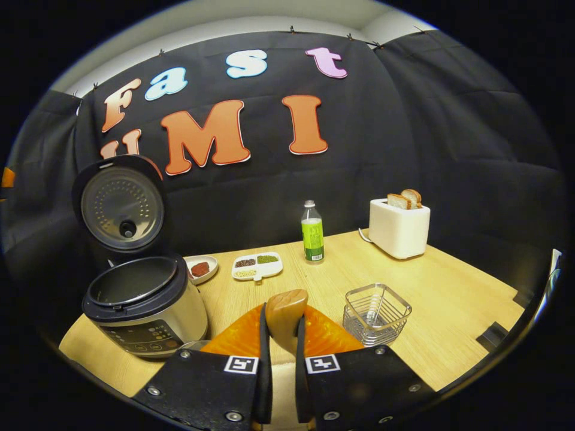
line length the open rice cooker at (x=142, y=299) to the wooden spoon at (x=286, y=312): 220 mm
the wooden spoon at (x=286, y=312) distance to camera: 105 mm
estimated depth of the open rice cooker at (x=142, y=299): 182 mm
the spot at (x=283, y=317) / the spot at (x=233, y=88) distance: 888 mm
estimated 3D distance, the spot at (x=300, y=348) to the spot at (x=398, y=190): 949 mm
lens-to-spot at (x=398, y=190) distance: 825 mm
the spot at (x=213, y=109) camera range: 634 mm
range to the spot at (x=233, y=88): 620 mm
